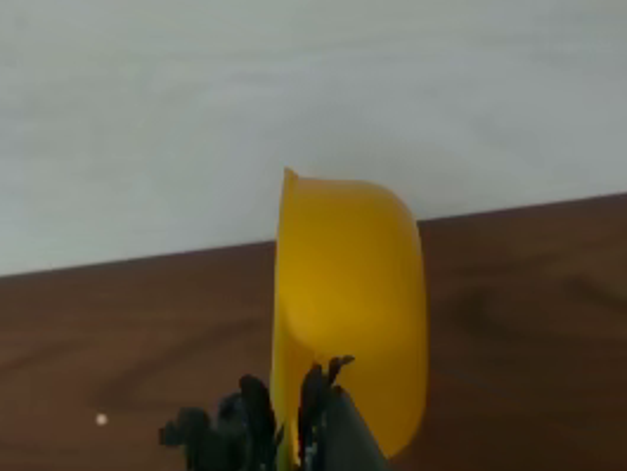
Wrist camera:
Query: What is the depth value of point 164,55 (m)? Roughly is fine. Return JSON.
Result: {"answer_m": 0.42}
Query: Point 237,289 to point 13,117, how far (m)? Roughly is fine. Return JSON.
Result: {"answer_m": 0.18}
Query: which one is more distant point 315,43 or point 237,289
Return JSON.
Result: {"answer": "point 237,289"}
